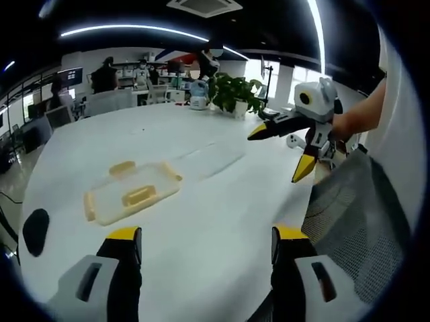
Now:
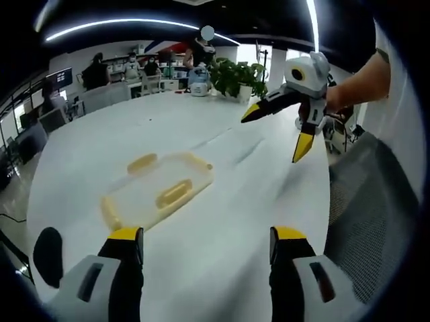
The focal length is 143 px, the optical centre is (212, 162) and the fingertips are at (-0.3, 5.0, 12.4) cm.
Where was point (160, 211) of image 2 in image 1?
[126, 209]
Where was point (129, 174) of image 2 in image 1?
[110, 175]
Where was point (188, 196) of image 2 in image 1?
[152, 200]
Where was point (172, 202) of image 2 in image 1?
[136, 203]
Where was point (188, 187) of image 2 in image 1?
[151, 192]
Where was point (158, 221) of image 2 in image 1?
[123, 217]
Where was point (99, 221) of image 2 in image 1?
[81, 210]
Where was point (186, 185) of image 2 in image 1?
[149, 190]
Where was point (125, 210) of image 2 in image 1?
[101, 204]
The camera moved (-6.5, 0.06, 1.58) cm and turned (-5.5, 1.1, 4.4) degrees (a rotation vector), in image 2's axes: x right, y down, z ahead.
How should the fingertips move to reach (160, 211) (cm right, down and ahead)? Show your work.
In image 1: (126, 209)
Lens distortion: too large to triangulate
Depth by eye ≈ 17.4 cm
Right of the camera ≈ -6.9 cm
Down from the camera ≈ 6.6 cm
From the fingertips = (right, down, depth) - fingertips = (-6.9, 6.6, 17.4) - (-0.3, 5.0, 12.4) = (-6.6, 1.6, 5.0) cm
Between the fingers? no
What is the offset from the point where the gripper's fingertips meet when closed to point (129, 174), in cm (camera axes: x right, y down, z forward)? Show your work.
In image 1: (110, 175)
Lens distortion: too large to triangulate
Depth by eye ≈ 24.3 cm
Right of the camera ≈ -16.1 cm
Down from the camera ≈ 2.3 cm
From the fingertips = (right, down, depth) - fingertips = (-16.1, 2.3, 24.3) - (-0.3, 5.0, 12.4) = (-15.8, -2.7, 11.9) cm
Between the fingers? no
